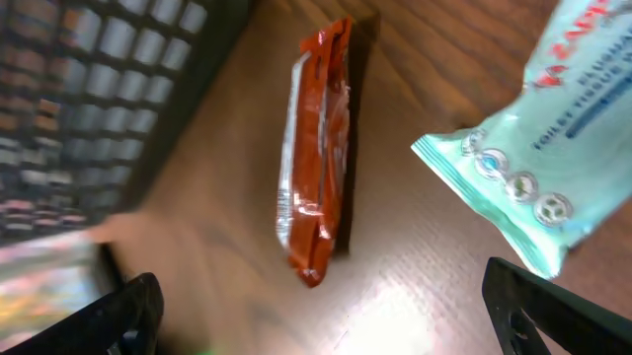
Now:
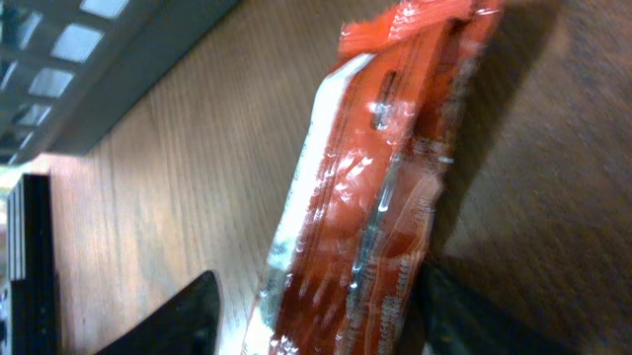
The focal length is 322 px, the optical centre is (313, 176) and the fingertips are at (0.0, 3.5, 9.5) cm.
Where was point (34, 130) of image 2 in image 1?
[116, 188]
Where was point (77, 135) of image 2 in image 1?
[137, 190]
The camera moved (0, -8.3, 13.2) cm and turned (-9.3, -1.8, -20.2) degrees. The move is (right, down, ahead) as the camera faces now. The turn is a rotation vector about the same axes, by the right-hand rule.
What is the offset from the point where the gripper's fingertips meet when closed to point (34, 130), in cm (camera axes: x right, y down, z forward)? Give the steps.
In image 1: (116, 188)
Lens distortion: small
Without the rotation = (116, 188) rotated by (9.3, 1.8, 20.2) degrees = (142, 69)
Shift in x = 142 - 34 = 108 px
Pixels from centre = 142 - 313 = -171 px
Depth = (focal length × move right - pixels from centre × move ahead) / shift = (322 × 0 - (-171) × 13.2) / 108 = (0 - (-2257.2)) / 108 = 2257.2 / 108 = 20.9 cm
Right of the camera ≈ -18.4 cm
Down from the camera ≈ -3.0 cm
Offset = (right, down, depth) - fingertips = (-18.4, -3.0, 20.9) - (0.0, 3.5, 9.5) = (-18.4, -6.5, 11.4) cm
If I closed now, would that point be between the fingertips? no
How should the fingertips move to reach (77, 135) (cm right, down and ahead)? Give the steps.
In image 1: (137, 190)
Lens distortion: small
Without the rotation = (137, 190) rotated by (9.3, 1.8, 20.2) degrees = (161, 78)
Shift in x = 161 - 77 = 84 px
Pixels from centre = 161 - 313 = -152 px
Depth = (focal length × move right - pixels from centre × move ahead) / shift = (322 × 0 - (-152) × 13.2) / 84 = (0 - (-2006.4)) / 84 = 2006.4 / 84 = 23.9 cm
Right of the camera ≈ -17.7 cm
Down from the camera ≈ -3.1 cm
Offset = (right, down, depth) - fingertips = (-17.7, -3.1, 23.9) - (0.0, 3.5, 9.5) = (-17.7, -6.6, 14.4) cm
If I closed now, would that point be between the fingertips? no
